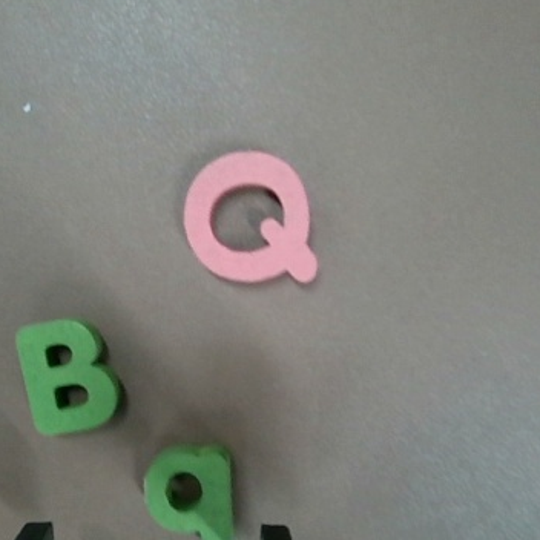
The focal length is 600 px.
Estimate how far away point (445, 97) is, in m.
0.15
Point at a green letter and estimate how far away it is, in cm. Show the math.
Position in the image: (59, 352)
Edge pixels: (58, 321), (82, 430)
Size in pixels = sqrt((82 - 58)**2 + (430 - 321)**2) = 112 px
Real size ~ 3.1 cm
Distance = focal length * real size / size in pixels = 600 * 3.1 / 112 = 16.6 cm
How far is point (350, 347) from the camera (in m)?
0.16
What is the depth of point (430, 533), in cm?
17.1
